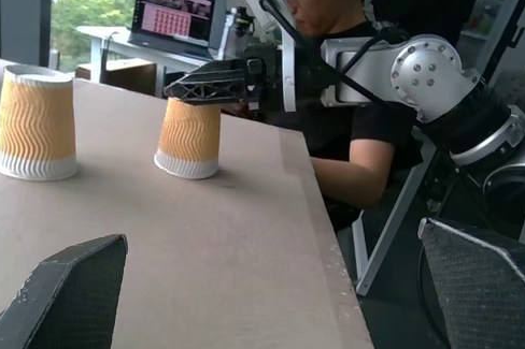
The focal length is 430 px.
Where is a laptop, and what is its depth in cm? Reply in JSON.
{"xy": [172, 16], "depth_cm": 148.9}
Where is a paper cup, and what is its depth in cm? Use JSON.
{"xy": [36, 124], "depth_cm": 34.8}
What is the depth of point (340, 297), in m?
0.319
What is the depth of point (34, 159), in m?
0.360
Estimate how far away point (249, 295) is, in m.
0.295
